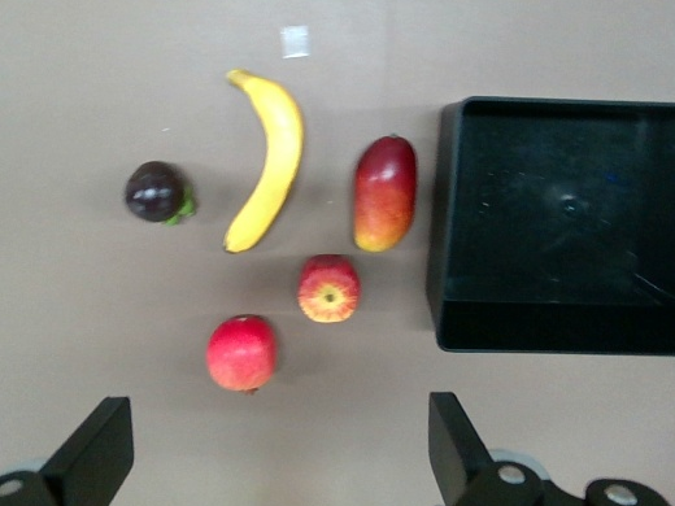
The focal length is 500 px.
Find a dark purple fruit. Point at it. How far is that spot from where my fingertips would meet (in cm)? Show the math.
Where the fingertips would meet: at (284, 405), depth ≈ 16.4 cm
Dark purple fruit: at (157, 193), depth ≈ 49.5 cm
Forward = object depth − fingertip depth = 49.5 − 16.4 = 33.1 cm
Right of the fingertips ≈ -14.5 cm
Down from the fingertips ≈ -8.4 cm
Total distance = √(forward² + right² + down²) = √(33.1² + (-14.5)² + (-8.4)²) = 37.1 cm
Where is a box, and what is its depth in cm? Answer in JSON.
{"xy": [578, 230], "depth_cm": 55.8}
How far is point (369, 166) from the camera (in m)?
0.492
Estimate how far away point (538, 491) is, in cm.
9.9
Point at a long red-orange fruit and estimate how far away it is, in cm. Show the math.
Pixel: (387, 165)
Edges: (386, 136), (386, 249)
Apparent size = 249 − 136 = 113 px
Physical size ≈ 11.5 cm
Distance = focal length × physical size ÷ apparent size = 500 × 11.5 ÷ 113 = 50.9 cm
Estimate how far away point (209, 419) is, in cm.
61.9
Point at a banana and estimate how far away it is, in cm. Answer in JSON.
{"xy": [278, 112], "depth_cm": 49.6}
